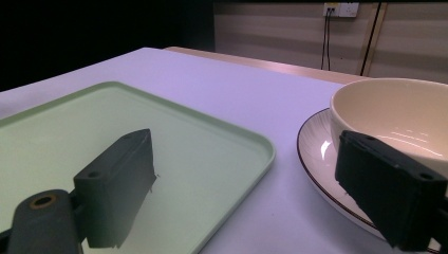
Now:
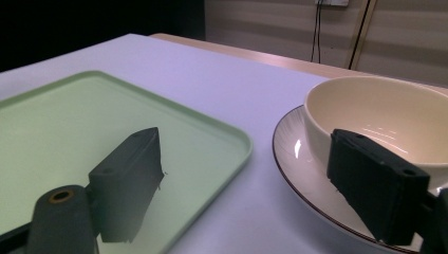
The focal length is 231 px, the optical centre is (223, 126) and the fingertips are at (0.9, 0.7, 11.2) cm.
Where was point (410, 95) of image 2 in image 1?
[441, 96]
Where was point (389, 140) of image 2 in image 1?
[420, 143]
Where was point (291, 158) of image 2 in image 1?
[315, 162]
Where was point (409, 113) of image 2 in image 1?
[441, 114]
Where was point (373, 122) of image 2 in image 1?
[401, 124]
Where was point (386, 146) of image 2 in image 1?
[412, 149]
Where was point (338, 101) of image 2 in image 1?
[363, 103]
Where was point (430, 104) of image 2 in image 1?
out of view
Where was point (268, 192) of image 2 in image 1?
[295, 197]
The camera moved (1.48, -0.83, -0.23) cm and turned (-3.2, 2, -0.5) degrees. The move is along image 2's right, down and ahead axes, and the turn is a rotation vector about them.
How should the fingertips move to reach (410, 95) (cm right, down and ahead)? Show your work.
In image 1: (441, 96)
Lens distortion: small
With the camera's turn undone = (441, 96) rotated by (3.2, -2, 0.5) degrees = (428, 86)
Shift in x = 428 − 410 = 18 px
Pixels from centre = 428 − 223 = 205 px
Depth = (focal length × move right − pixels from centre × move ahead) / shift = (231 × 1.48 − 205 × (-0.23)) / 18 = (341.88 − (-47.15)) / 18 = 389.03 / 18 = 21.6 cm
Right of the camera ≈ 17.7 cm
Down from the camera ≈ -2.9 cm
From the fingertips = (right, down, depth) − fingertips = (17.7, -2.9, 21.6) − (0.9, 0.7, 11.2) = (16.8, -3.6, 10.4) cm
Between the fingers? no
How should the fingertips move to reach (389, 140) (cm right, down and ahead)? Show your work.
In image 1: (420, 143)
Lens distortion: small
With the camera's turn undone = (420, 143) rotated by (3.2, -2, 0.5) degrees = (406, 131)
Shift in x = 406 − 389 = 17 px
Pixels from centre = 406 − 223 = 183 px
Depth = (focal length × move right − pixels from centre × move ahead) / shift = (231 × 1.48 − 183 × (-0.23)) / 17 = (341.88 − (-42.09)) / 17 = 383.97 / 17 = 22.6 cm
Right of the camera ≈ 16.4 cm
Down from the camera ≈ 1.3 cm
From the fingertips = (right, down, depth) − fingertips = (16.4, 1.3, 22.6) − (0.9, 0.7, 11.2) = (15.5, 0.6, 11.4) cm
Between the fingers? no
